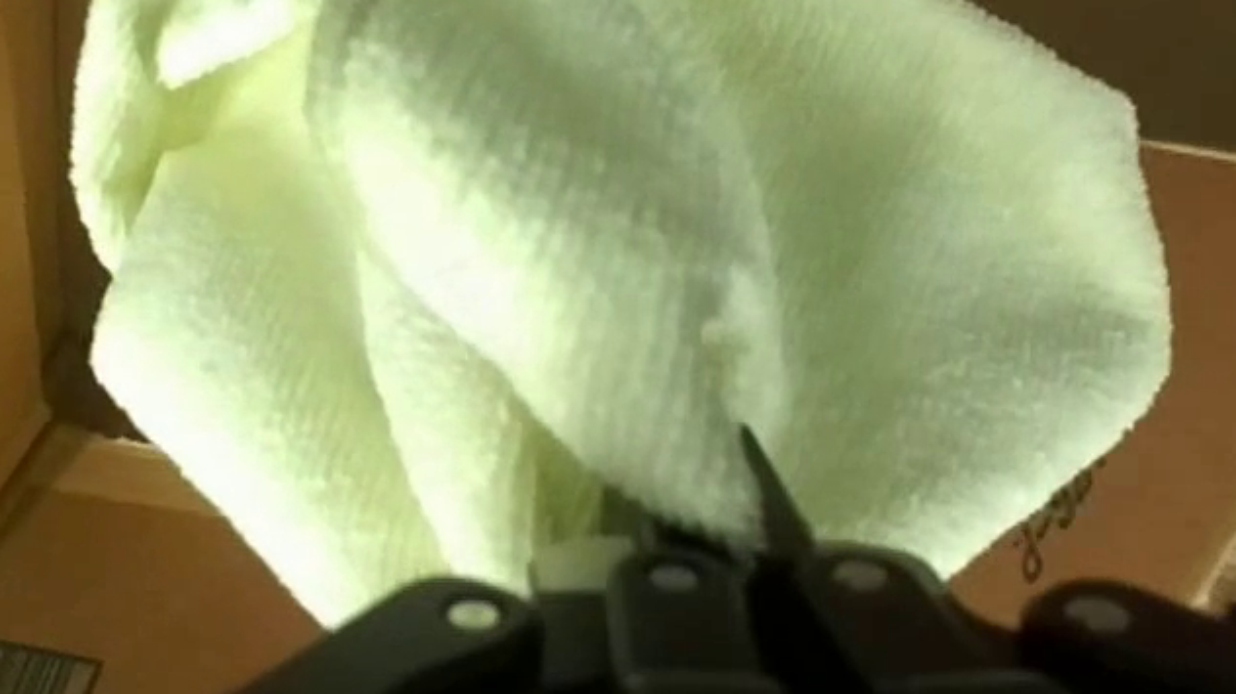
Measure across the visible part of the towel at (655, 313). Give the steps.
Real span ≈ 13.6 cm
Edge pixels: (91, 11), (1026, 513)
Span in pixels = √((1026 − 91)² + (513 − 11)²) = 1061 px
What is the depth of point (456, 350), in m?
0.161
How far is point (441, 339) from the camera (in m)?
0.162
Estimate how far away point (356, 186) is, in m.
0.167
